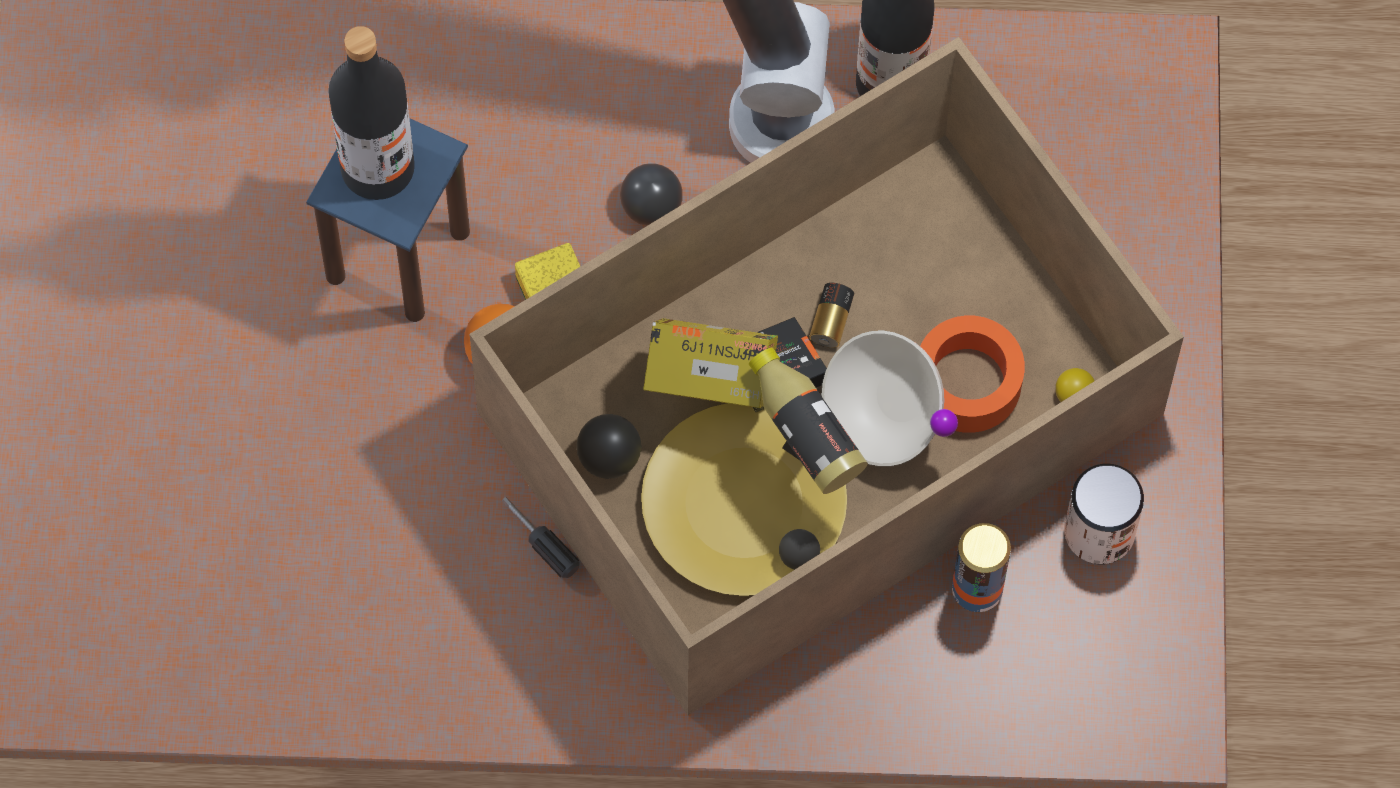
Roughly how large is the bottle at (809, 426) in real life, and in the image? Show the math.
True span ≈ 16.2 cm
Opposite edges: (759, 353), (848, 482)
Span in the image = √((848 - 759)² + (482 - 353)²) = 157 px
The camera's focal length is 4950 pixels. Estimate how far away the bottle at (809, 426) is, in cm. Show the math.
Depth = focal length × true span / span in the image = 4950 × 16.2 / 157 = 510.8 cm
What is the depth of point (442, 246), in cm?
526.8
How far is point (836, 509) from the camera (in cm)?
514.4
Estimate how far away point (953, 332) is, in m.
5.181
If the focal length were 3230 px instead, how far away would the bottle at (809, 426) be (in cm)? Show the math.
Depth = focal length × true span / span in the image = 3230 × 16.2 / 157 = 333.3 cm
